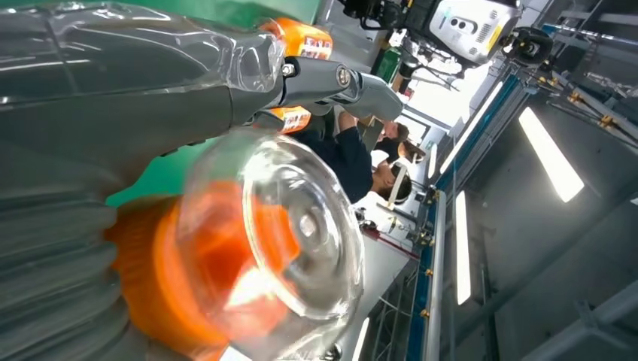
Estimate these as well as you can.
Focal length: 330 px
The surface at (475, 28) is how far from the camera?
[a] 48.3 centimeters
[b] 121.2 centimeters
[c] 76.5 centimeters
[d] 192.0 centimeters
c
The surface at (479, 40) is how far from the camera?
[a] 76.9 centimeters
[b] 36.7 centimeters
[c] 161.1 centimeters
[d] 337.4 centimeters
a
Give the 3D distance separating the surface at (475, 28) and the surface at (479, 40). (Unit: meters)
0.030 meters
